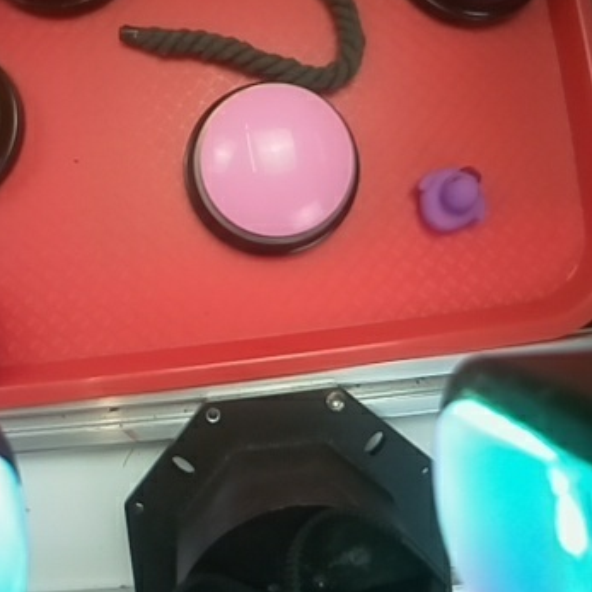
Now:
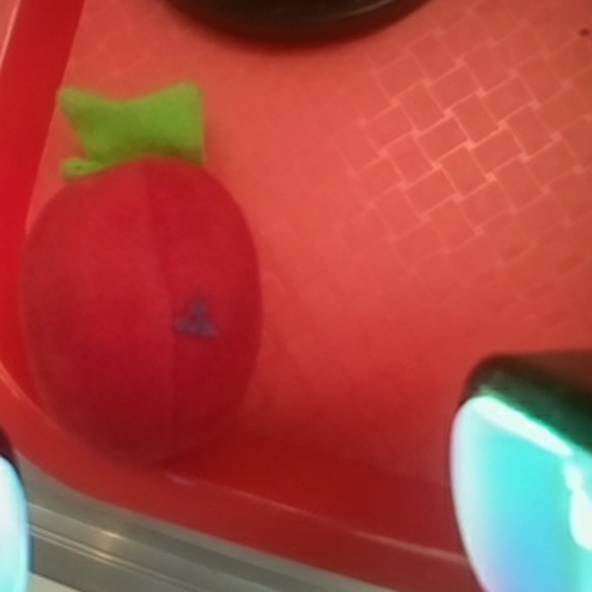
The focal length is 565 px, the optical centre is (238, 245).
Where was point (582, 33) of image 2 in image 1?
[75, 161]
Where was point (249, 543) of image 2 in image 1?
[6, 405]
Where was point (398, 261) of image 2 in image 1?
[35, 280]
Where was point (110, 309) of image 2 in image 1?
out of view
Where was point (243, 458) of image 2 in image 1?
out of view
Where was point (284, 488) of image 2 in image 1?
[13, 381]
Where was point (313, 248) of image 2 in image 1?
[1, 286]
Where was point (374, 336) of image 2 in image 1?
[35, 312]
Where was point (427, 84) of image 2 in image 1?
[25, 206]
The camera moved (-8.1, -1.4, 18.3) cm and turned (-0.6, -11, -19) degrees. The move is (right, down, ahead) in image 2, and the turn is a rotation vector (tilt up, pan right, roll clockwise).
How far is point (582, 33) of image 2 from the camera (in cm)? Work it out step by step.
Match in image 1: (75, 161)
Lens distortion: too large to triangulate
Depth ≈ 11.4 cm
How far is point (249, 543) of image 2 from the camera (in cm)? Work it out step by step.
Match in image 1: (6, 405)
Lens distortion: too large to triangulate
Depth ≈ 10.6 cm
